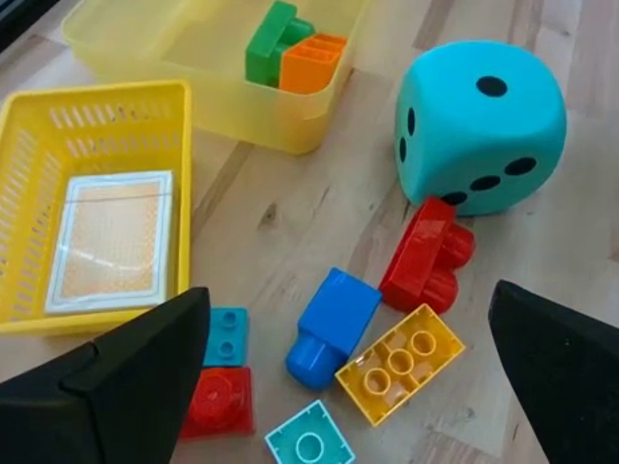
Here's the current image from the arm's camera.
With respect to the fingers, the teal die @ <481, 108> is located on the right.
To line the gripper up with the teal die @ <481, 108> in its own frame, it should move 8.1 cm right and 3.6 cm up.
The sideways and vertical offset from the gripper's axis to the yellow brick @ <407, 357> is 4.0 cm right and 8.6 cm down.
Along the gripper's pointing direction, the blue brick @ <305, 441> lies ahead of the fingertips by 6.3 cm.
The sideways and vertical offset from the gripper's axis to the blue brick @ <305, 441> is 1.3 cm left and 11.2 cm down.
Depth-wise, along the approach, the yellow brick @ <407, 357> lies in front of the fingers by 9.3 cm.
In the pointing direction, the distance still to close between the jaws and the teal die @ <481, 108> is 14.2 cm.
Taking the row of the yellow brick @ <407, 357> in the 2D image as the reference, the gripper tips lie above it.
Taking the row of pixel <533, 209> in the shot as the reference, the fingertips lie below it.
